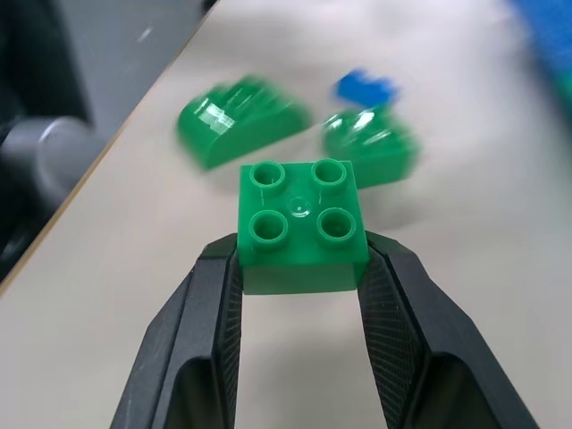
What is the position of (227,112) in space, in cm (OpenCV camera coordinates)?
(-2.5, -4.7, 16.4)

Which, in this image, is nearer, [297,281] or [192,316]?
[192,316]

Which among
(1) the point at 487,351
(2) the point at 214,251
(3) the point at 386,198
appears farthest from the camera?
(3) the point at 386,198

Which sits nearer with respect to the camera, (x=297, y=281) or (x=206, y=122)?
(x=297, y=281)

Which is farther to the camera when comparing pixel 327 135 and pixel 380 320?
pixel 327 135

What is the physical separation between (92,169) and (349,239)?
129mm

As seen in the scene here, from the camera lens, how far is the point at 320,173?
9.4 cm

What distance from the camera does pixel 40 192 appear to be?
11.96 inches

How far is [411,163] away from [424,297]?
0.10 metres

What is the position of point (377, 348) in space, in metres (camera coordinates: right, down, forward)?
(0.021, 0.029, 0.076)

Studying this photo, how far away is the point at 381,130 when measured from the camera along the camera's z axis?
0.15 meters

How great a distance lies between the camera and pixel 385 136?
0.495 feet

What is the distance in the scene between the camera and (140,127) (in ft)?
0.58

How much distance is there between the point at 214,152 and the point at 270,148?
0.03m

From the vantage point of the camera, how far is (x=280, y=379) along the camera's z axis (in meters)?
0.09

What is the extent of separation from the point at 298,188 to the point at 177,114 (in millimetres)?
118

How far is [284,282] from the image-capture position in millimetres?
89

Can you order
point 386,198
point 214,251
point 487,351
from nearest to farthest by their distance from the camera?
point 487,351 → point 214,251 → point 386,198

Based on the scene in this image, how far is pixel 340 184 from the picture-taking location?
89 millimetres

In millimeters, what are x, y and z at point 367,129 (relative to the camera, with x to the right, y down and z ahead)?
(38, -37, 153)

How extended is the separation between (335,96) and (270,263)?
0.468 feet

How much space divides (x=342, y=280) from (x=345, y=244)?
12 millimetres

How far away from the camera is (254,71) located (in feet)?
0.70
